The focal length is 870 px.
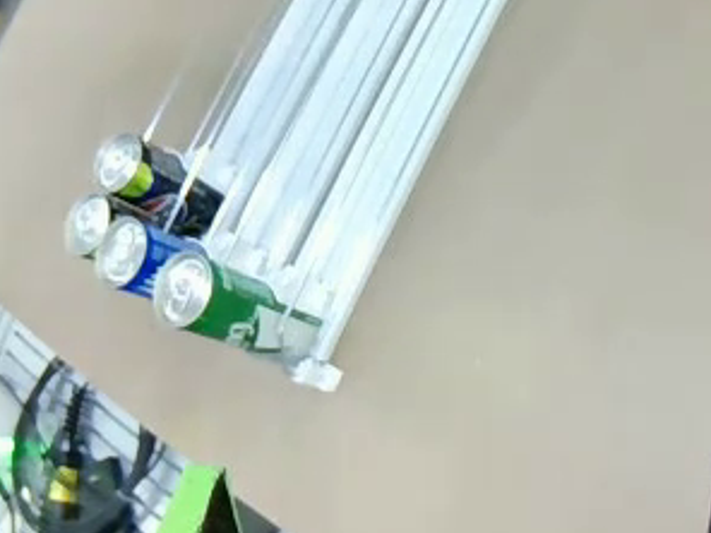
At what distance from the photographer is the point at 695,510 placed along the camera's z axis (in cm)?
50.2

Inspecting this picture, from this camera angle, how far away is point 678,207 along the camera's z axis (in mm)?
557

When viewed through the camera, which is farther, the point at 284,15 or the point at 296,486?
the point at 284,15

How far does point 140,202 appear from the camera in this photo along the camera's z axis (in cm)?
69.7

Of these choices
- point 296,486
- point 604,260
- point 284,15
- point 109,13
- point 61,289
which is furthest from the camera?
point 109,13

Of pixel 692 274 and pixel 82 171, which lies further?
pixel 82 171

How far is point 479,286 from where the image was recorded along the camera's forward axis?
62.2 cm

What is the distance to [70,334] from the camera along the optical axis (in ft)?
2.77

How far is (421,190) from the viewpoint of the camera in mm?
667

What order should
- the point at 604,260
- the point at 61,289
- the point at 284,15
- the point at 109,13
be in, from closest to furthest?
1. the point at 604,260
2. the point at 284,15
3. the point at 61,289
4. the point at 109,13

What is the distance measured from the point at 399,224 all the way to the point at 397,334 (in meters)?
0.09

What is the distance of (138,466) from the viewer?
3.007ft

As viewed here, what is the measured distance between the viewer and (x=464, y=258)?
633mm

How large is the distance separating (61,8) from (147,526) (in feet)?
2.05

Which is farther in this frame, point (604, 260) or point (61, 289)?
point (61, 289)

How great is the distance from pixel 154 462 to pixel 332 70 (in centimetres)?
46.3

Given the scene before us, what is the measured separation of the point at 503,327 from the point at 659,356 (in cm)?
11.4

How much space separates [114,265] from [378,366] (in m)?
0.21

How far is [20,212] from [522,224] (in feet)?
1.98

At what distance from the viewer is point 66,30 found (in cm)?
100.4

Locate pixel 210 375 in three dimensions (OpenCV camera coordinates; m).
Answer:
(-0.125, 0.093, 0.735)

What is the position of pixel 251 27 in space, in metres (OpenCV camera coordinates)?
(-0.105, -0.228, 0.822)

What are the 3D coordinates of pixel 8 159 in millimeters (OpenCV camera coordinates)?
(-421, -121, 994)
